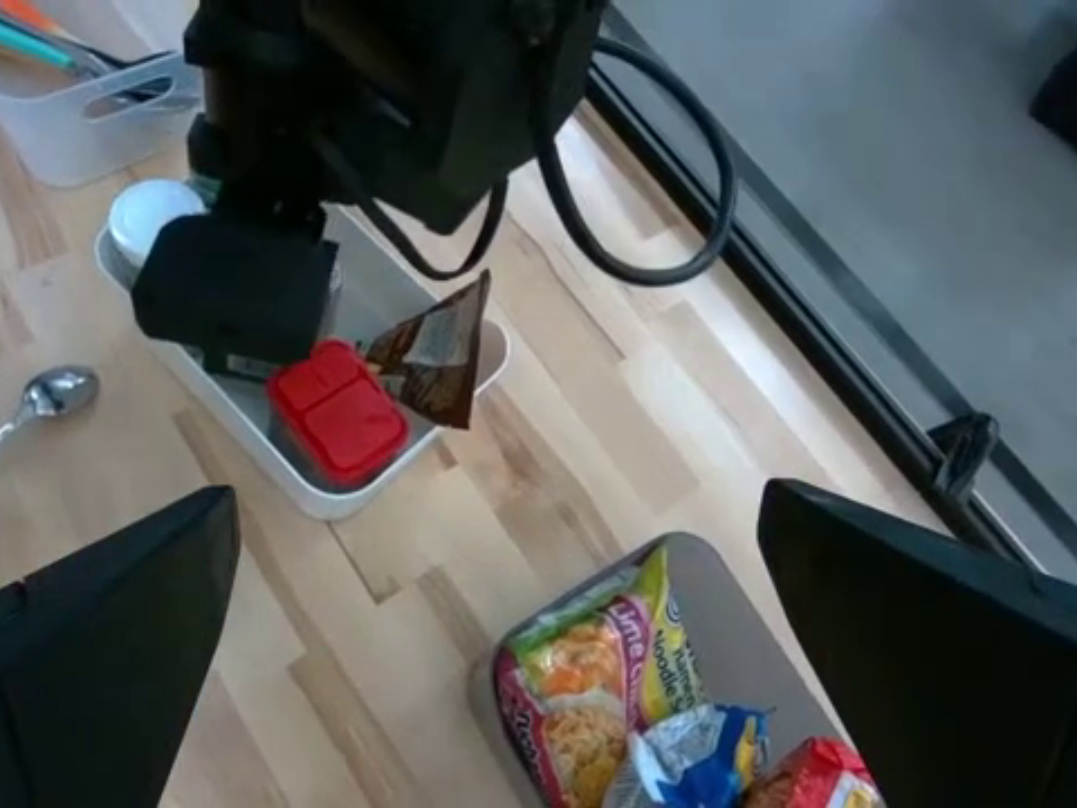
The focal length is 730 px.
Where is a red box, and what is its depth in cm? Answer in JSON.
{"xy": [342, 416], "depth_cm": 34.8}
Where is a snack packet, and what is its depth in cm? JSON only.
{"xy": [595, 672], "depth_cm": 32.5}
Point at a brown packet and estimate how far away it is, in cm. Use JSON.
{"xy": [420, 355], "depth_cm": 40.1}
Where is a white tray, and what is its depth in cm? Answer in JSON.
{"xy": [380, 299], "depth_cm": 46.1}
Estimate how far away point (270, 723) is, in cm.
36.7
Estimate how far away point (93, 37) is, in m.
0.52
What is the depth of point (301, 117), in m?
0.25
